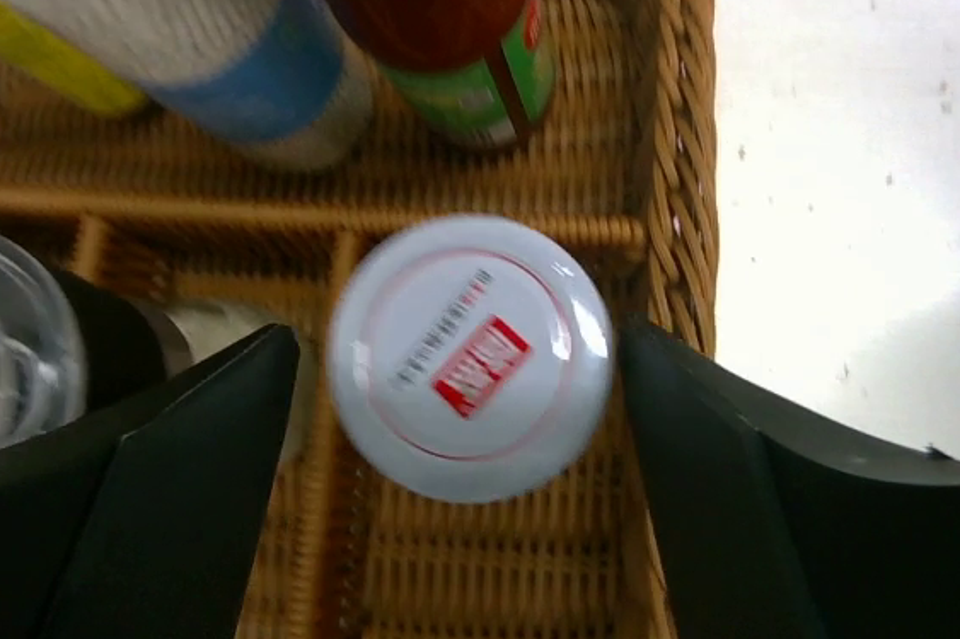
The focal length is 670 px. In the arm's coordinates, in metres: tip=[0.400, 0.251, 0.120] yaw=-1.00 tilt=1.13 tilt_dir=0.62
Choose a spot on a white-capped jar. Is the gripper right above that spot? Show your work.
White-capped jar: pixel (469, 336)
Spot straight below the gripper: (456, 336)
Gap right in the picture ≈ 0.004 m
Gap up in the picture ≈ -0.001 m
Picture right, in the arm's axes = (cos(yaw), sin(yaw)) = (cos(-1.00), sin(-1.00)) = (0.540, -0.841)
Picture up, in the arm's axes = (-sin(yaw), cos(yaw)) = (0.841, 0.540)
Move = gap right * picture right + gap up * picture up = 0.004 * (0.540, -0.841) + (-0.001) * (0.841, 0.540) = (0.001, -0.004) m
Target = tip + move = (0.400, 0.251) + (0.001, -0.004) = (0.401, 0.247) m
Distance to move = sqrt(0.001^2 + (-0.004)^2) = 0.004 m
Lined up (within 0.02 m)? 0.004 < 0.02, so yes
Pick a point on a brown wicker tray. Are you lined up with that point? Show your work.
Brown wicker tray: pixel (156, 213)
Spot straight below the gripper: (456, 336)
Gap right in the picture ≈ -0.099 m
Gap up in the picture ≈ 0.044 m
Picture right, in the arm's axes = (cos(yaw), sin(yaw)) = (cos(-1.00), sin(-1.00)) = (0.540, -0.841)
Picture up, in the arm's axes = (-sin(yaw), cos(yaw)) = (0.841, 0.540)
Move = gap right * picture right + gap up * picture up = -0.099 * (0.540, -0.841) + 0.044 * (0.841, 0.540) = (-0.016, 0.107) m
Target = tip + move = (0.400, 0.251) + (-0.016, 0.107) = (0.384, 0.358) m
Distance to move = sqrt((-0.016)^2 + 0.107^2) = 0.108 m
Lined up (within 0.02 m)? 0.108 >= 0.02, so no
